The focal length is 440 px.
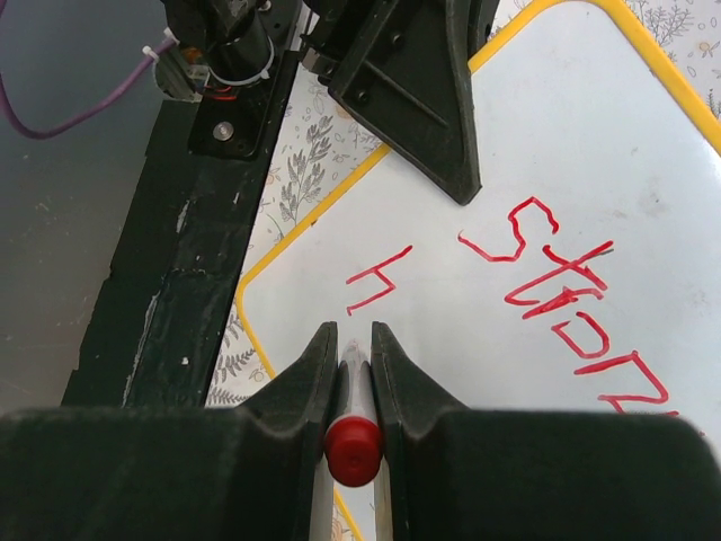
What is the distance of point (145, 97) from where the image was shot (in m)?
0.443

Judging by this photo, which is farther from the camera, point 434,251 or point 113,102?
point 113,102

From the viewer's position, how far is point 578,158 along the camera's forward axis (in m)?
0.183

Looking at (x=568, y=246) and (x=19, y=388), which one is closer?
(x=568, y=246)

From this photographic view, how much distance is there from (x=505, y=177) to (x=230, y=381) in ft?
0.865

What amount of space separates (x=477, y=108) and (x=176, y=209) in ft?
0.988

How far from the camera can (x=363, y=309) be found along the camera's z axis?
0.255m

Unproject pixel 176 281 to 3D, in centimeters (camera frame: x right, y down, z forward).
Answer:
(-16.1, 0.5, 38.5)

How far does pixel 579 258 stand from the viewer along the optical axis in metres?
0.190

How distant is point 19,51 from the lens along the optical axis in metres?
0.481

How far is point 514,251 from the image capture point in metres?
0.203

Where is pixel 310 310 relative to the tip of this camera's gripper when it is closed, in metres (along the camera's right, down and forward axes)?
(-0.030, 0.003, 0.128)

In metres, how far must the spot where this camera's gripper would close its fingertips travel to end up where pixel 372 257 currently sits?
0.102

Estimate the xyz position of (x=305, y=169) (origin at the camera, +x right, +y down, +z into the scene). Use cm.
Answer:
(-5.0, -9.6, 40.0)

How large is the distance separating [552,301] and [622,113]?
3.21 inches

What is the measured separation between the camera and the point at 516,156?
0.195m

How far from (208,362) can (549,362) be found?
0.267m

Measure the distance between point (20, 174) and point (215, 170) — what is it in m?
0.205

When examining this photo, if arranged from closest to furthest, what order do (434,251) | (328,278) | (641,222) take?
(641,222), (434,251), (328,278)

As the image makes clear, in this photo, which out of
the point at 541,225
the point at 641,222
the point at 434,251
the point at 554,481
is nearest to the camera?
the point at 554,481

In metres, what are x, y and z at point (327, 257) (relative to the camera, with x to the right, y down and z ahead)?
(-0.020, -0.011, 0.263)

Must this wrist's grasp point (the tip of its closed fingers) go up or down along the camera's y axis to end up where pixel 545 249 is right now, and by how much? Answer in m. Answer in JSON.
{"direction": "up", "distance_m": 0.031}

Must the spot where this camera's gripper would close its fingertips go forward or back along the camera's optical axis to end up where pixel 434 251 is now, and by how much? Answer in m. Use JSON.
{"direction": "forward", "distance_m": 0.076}

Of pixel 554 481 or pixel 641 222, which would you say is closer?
pixel 554 481

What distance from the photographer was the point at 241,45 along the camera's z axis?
378mm

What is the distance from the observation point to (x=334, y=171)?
0.396 meters

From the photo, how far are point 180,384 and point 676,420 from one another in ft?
1.234
